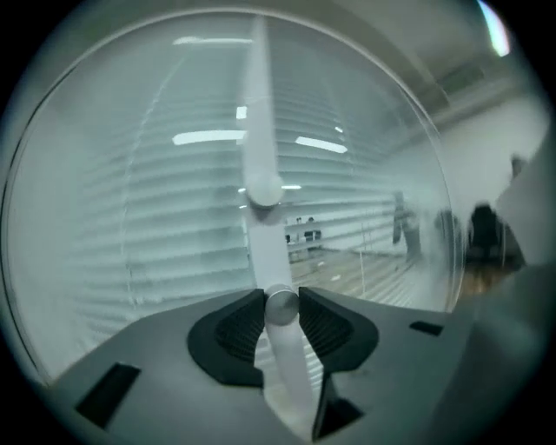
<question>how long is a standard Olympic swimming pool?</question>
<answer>An Olympic swimming pool is 50 metres long.</answer>
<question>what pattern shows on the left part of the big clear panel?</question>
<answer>It has horizontal stripes that look like window blinds.</answer>
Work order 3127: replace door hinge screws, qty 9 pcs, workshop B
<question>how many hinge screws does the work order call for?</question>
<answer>9 pcs</answer>
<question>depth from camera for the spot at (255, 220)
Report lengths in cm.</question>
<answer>11.6</answer>
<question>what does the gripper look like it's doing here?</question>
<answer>It seems to be reaching for or gripping a small round knob in front of the clear panel.</answer>
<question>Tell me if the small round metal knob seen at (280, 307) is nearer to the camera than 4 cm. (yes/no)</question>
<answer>no</answer>
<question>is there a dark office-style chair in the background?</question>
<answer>Yes, on the right side</answer>
